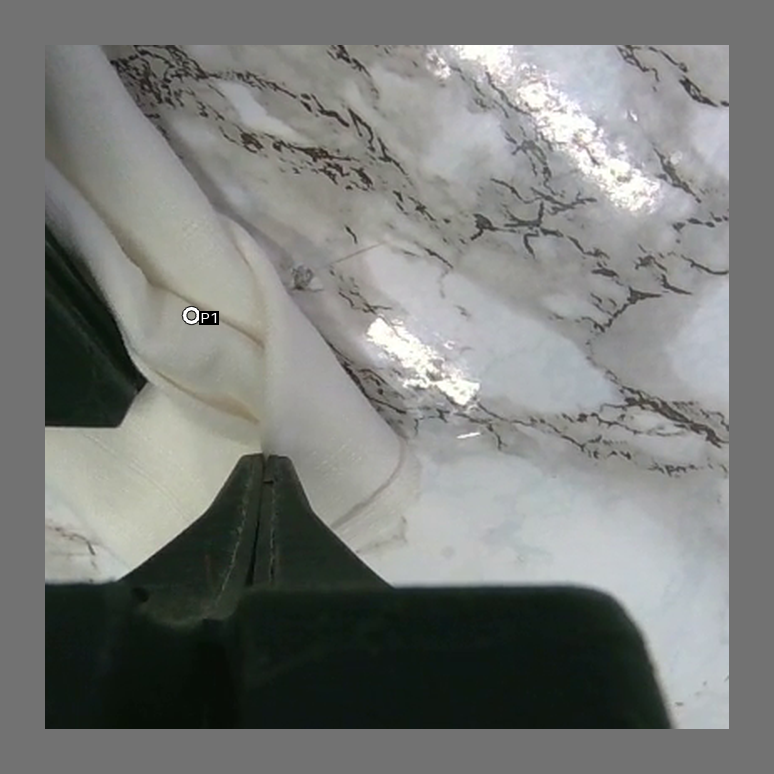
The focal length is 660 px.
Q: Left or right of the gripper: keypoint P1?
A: left
